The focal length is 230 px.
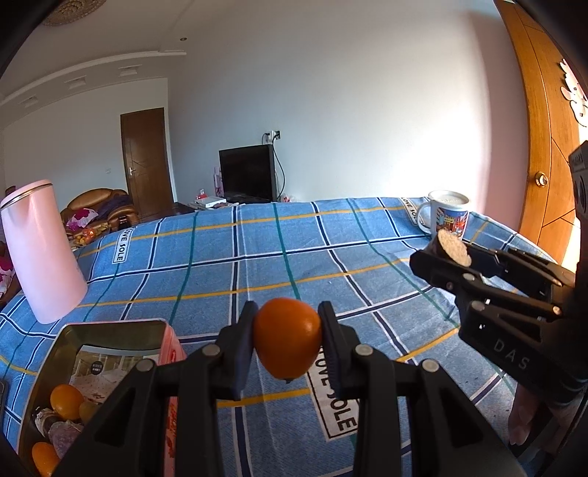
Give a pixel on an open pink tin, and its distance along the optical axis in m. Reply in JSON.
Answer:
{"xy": [110, 330], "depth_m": 0.161}

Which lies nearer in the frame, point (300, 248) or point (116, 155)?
point (300, 248)

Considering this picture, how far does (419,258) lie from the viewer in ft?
0.42

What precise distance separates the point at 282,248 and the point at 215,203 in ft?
6.11

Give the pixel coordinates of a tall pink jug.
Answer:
[40,250]

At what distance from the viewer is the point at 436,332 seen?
189 millimetres

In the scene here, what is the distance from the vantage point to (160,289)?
0.29 metres

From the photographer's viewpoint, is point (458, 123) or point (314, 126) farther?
point (314, 126)

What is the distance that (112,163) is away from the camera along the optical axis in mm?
2795

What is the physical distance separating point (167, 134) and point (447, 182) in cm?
439.5

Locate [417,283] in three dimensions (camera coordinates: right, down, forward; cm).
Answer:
(17.8, 4.4, 26.9)

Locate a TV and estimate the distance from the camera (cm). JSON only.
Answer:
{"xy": [248, 172], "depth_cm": 172.8}

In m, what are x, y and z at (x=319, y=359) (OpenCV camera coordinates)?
(0.028, 0.097, 0.184)

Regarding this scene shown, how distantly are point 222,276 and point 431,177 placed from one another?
1.13m

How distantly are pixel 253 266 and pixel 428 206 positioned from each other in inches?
14.22

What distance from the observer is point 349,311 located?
0.790ft

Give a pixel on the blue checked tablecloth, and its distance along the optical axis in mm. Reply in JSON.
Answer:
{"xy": [257, 257], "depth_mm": 355}

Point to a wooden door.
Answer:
[540,146]

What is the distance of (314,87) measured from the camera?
120.5 cm

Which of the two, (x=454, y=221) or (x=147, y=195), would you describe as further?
(x=147, y=195)

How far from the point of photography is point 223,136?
2.14 metres

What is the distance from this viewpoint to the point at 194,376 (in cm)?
6.2
